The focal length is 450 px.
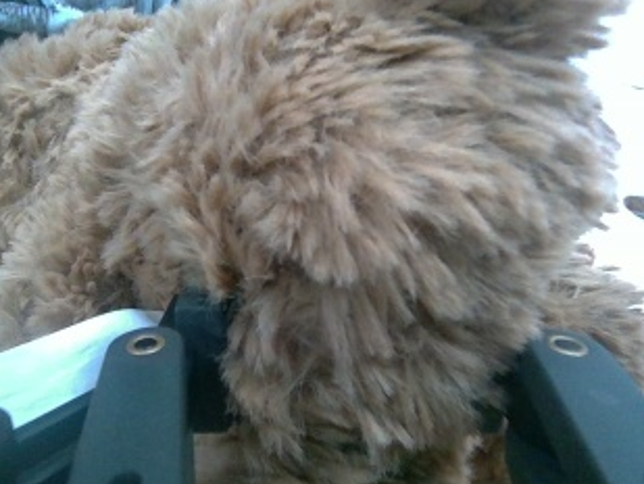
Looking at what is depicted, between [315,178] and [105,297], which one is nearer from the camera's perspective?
[315,178]

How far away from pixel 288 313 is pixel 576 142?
50 millimetres

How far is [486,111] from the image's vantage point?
0.07 meters

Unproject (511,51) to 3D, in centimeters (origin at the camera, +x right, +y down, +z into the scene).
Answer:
(2.9, -2.9, 7.1)

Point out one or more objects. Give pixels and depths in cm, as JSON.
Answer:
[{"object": "plush toy", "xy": [349, 201], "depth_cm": 6.7}]

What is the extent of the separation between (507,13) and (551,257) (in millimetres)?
38

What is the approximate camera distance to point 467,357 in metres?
0.07

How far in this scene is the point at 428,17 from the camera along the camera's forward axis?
71 mm

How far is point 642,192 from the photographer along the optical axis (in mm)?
381

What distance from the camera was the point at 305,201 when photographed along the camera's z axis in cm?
6.8

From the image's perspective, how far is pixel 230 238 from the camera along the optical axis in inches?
2.84

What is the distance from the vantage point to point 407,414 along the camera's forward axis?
0.07m

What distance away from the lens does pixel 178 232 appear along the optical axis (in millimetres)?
75

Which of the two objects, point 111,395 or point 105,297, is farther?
point 105,297

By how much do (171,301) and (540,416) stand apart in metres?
0.06

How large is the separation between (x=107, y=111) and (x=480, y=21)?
68mm

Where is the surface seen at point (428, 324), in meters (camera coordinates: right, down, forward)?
(0.016, 0.012, 0.069)
